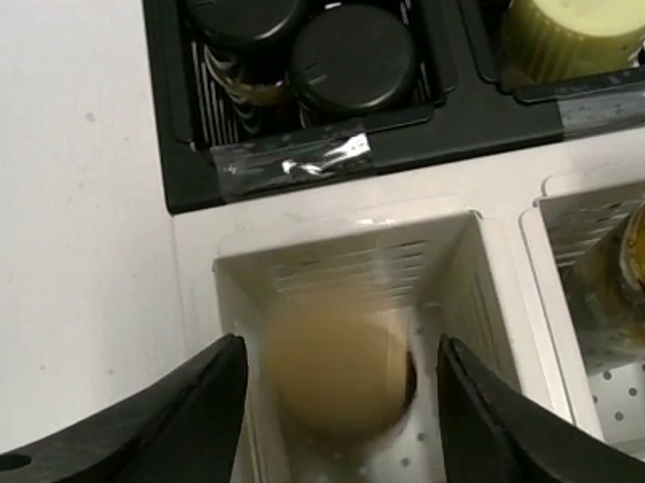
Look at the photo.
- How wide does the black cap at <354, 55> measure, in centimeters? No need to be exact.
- 4 centimeters
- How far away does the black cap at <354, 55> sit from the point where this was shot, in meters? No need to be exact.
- 0.19 meters
